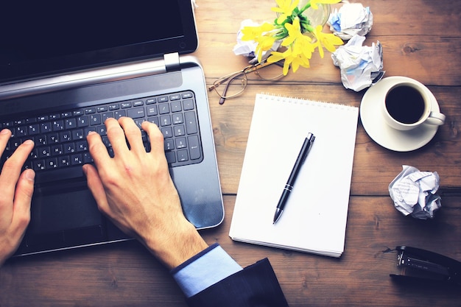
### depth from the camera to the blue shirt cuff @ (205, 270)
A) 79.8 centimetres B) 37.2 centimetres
A

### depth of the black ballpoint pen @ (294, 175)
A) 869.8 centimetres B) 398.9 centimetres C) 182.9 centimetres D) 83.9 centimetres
D

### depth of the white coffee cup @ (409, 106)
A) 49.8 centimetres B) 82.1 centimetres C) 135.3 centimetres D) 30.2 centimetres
B

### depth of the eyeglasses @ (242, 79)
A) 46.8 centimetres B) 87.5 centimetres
B

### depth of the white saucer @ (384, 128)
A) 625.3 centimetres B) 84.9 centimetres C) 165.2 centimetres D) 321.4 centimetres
B

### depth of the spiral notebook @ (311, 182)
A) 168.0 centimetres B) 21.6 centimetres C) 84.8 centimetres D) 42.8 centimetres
C

